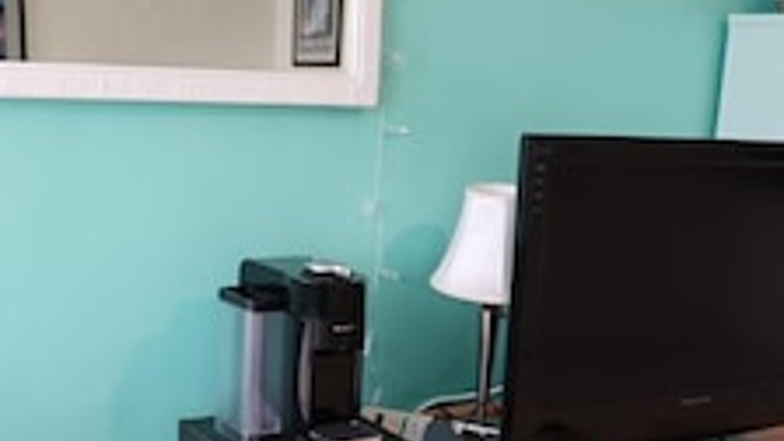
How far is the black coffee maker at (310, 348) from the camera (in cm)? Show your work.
Opposite edges: (294, 256), (294, 435)
Actual span: about 30.6 cm
Span in pixels = 435 - 256 = 179 px
Focal length: about 1080 px
Depth = focal length * actual span / span in pixels = 1080 * 30.6 / 179 = 184.6 cm
